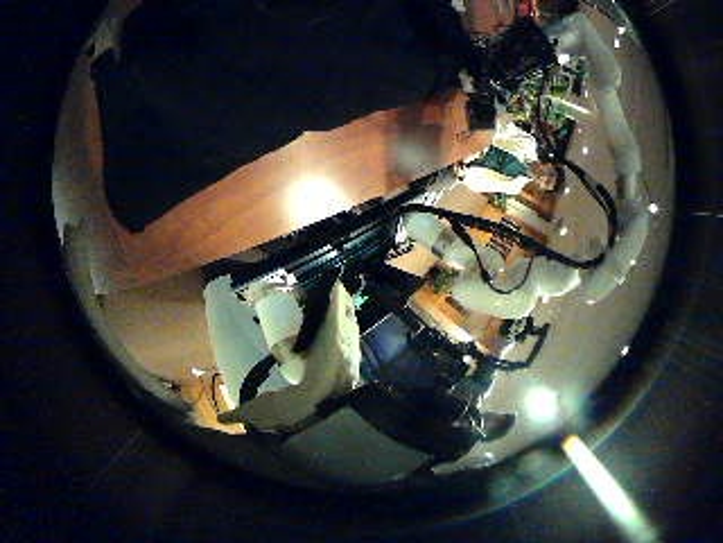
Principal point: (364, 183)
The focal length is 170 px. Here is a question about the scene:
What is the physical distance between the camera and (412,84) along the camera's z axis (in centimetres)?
23.4

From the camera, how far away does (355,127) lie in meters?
0.227

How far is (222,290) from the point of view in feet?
2.269

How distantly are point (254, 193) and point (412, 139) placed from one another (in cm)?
27.4

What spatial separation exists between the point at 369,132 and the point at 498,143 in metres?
1.107

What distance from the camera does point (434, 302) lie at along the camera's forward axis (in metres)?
3.834

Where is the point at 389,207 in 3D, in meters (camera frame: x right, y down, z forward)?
(0.071, 0.066, 0.469)

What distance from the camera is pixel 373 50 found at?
171 millimetres

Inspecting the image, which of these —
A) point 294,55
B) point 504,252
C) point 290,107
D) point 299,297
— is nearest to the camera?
point 294,55

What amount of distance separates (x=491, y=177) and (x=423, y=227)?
2.875 ft

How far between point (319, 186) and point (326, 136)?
0.068 metres

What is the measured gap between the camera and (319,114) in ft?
0.580

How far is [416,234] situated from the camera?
49.2 centimetres

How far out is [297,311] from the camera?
0.945ft

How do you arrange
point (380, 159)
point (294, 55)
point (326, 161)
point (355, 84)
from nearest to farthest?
point (294, 55), point (355, 84), point (326, 161), point (380, 159)

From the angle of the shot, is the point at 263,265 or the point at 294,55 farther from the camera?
the point at 263,265

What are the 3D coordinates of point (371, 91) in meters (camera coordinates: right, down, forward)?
(0.010, -0.116, 0.202)

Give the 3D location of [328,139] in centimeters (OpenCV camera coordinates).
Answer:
(-4.5, -5.6, 21.0)

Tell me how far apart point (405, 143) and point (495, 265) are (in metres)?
0.366

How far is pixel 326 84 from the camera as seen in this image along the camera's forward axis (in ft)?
0.537

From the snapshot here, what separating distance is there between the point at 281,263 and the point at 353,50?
1.252 feet

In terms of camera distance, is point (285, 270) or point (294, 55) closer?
point (294, 55)
